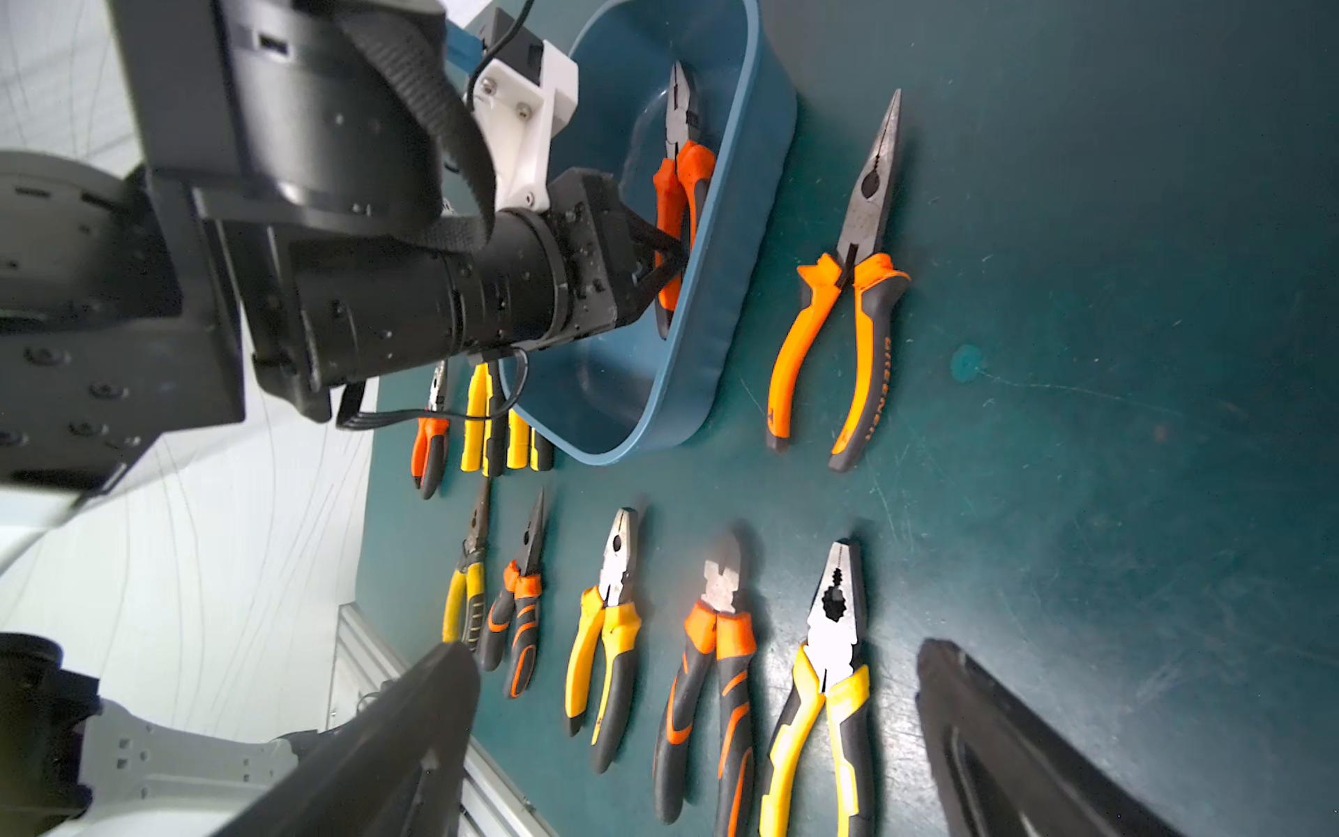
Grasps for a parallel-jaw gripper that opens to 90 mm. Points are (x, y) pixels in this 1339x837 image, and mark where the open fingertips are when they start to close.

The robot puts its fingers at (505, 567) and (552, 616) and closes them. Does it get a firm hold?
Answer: Yes

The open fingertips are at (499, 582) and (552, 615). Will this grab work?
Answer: Yes

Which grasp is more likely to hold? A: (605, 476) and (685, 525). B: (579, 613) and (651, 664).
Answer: B

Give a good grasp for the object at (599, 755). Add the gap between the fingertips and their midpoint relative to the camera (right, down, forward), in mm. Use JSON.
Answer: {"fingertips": [[581, 587], [656, 649]], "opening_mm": 81, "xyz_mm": [-47, 134, 324]}

